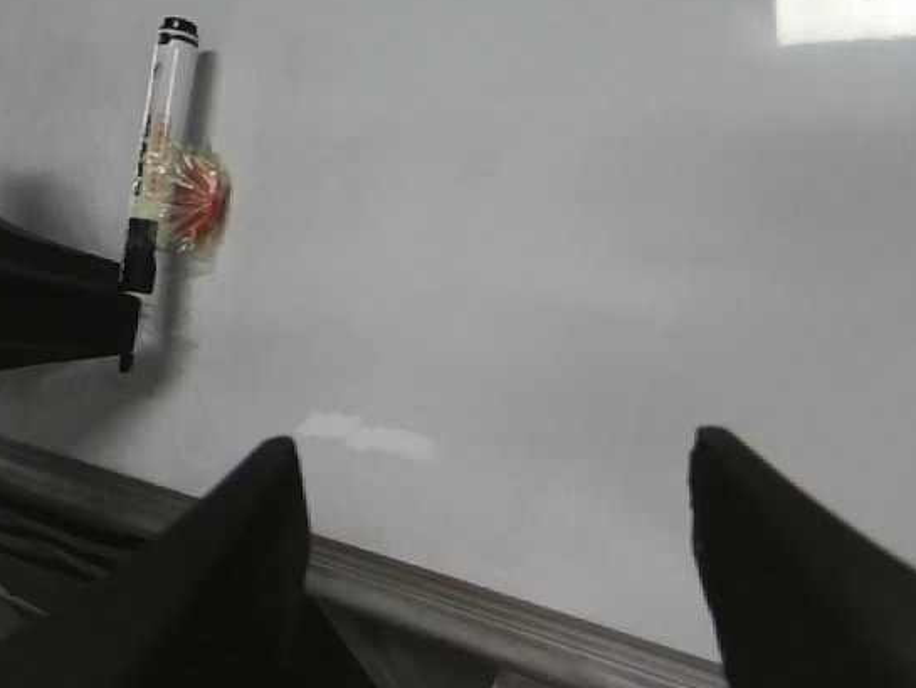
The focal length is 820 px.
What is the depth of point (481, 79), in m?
0.286
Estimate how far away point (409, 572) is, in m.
0.277
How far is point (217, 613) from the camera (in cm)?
7.8
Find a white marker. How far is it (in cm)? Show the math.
Location: (178, 36)
Edges: (140, 291), (180, 19)
Size in the image = sqrt((180 - 140)**2 + (291 - 19)**2) = 275 px
True size ~ 10.8 cm
Depth = focal length * true size / size in the image = 820 * 10.8 / 275 = 32.2 cm
